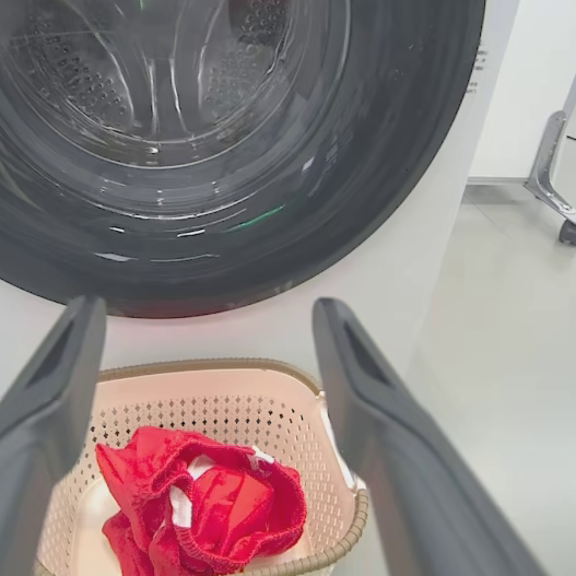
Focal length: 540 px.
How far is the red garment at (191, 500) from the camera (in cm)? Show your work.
Physical size ~ 14.7 cm
Endpoints: (120, 507), (301, 491)
Size in pixels = sqrt((301 - 120)**2 + (507 - 491)**2) = 182 px
Distance from the camera = focal length * physical size / size in pixels = 540 * 14.7 / 182 = 43.6 cm
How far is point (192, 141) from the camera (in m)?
0.490
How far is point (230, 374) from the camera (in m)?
0.549
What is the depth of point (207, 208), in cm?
47.9
